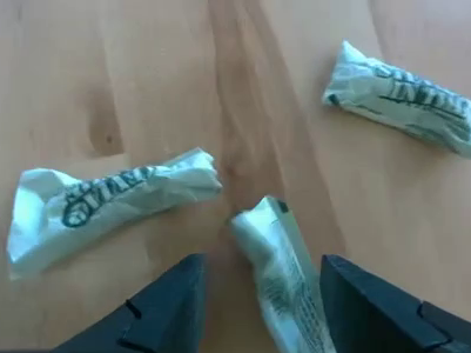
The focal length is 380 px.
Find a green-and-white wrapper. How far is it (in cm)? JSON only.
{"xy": [263, 227], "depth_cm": 10.4}
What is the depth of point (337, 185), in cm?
11.8
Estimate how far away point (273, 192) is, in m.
0.12
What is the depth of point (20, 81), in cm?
10.9
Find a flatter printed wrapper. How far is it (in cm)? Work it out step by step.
Position in the image: (69, 210)
Edges: (10, 231), (199, 149)
Span in the image = sqrt((199 - 10)**2 + (231 - 149)**2) = 206 px
Actual span ~ 5.2 cm
Distance from the camera = focal length * actual span / span in the image = 380 * 5.2 / 206 = 9.6 cm
